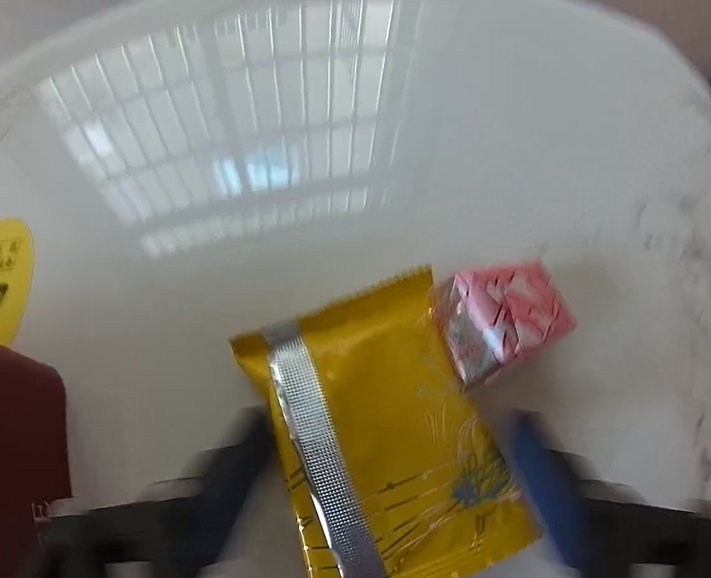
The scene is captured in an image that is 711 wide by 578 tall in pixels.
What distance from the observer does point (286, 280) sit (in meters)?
0.138

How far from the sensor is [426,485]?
0.298 ft

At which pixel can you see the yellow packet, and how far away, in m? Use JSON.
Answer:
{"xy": [383, 451], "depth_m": 0.094}

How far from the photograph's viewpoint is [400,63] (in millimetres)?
198

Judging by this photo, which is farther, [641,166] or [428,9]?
[428,9]

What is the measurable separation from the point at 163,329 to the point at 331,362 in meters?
0.069

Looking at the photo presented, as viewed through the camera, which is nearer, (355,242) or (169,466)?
(169,466)

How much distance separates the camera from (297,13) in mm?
225

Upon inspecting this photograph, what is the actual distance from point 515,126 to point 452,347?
0.141 meters

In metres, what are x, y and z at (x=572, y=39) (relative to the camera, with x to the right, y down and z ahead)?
(0.182, -0.224, 0.242)

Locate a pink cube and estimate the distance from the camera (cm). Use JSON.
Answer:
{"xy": [505, 319], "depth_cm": 9.7}

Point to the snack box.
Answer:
[9,451]

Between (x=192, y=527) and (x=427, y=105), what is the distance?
0.201 meters

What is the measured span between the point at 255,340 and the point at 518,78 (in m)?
0.219

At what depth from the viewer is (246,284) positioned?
0.137 m

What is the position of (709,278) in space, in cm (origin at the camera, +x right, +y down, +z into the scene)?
(20.0, -1.0, 14.8)

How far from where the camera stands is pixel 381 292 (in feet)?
0.368

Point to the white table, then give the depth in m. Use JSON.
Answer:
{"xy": [607, 188], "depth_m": 0.167}

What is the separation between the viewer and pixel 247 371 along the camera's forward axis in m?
0.108

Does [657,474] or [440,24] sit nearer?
[657,474]

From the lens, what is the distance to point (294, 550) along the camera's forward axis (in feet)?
0.325
